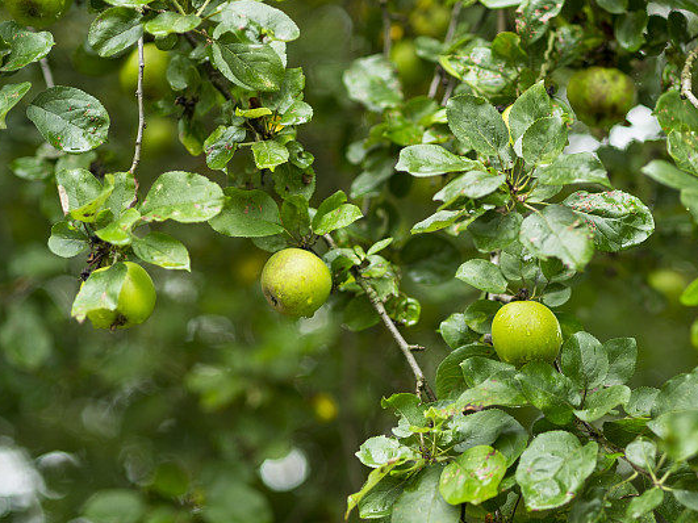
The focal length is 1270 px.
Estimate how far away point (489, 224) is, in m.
0.877
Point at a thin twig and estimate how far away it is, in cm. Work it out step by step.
Position in the image: (391, 327)
Endpoints: (329, 235), (434, 398)
Size in the image = sqrt((434 - 329)**2 + (398 - 235)**2) = 194 px
Physical size ~ 13.8 cm
Distance = focal length * physical size / size in the image = 1270 * 13.8 / 194 = 90.3 cm
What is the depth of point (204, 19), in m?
0.920
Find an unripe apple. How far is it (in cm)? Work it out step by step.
Position in the image: (526, 333)
Endpoints: (490, 325), (561, 341)
Size in the image = sqrt((561 - 490)**2 + (341 - 325)**2) = 73 px
Physical size ~ 5.0 cm
Distance = focal length * physical size / size in the image = 1270 * 5.0 / 73 = 87.0 cm
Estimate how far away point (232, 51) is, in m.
0.917
